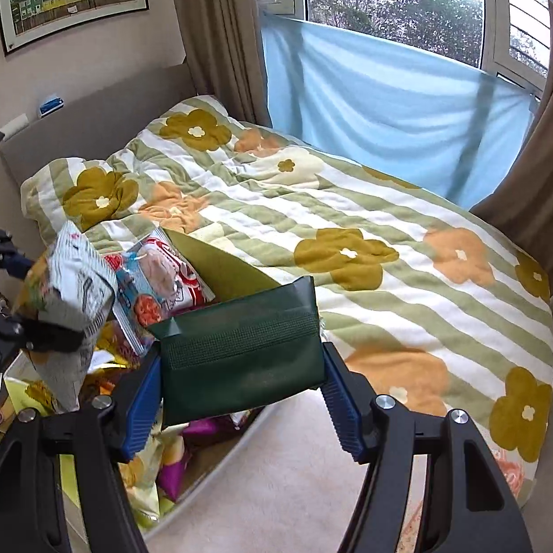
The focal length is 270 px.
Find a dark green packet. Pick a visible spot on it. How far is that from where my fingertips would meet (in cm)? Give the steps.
Where the fingertips would meet: at (242, 353), depth: about 12.9 cm
Dark green packet: at (239, 354), depth: about 12.0 cm
Forward = object depth - fingertip depth = 12.0 - 12.9 = -0.9 cm
Right of the fingertips: about -0.2 cm
Down from the fingertips: about -0.2 cm
Straight-line distance = sqrt(forward^2 + right^2 + down^2) = sqrt((-0.9)^2 + (-0.2)^2 + (-0.2)^2) = 0.9 cm
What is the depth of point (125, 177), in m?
0.91
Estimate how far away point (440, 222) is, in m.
0.75
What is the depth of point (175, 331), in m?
0.12
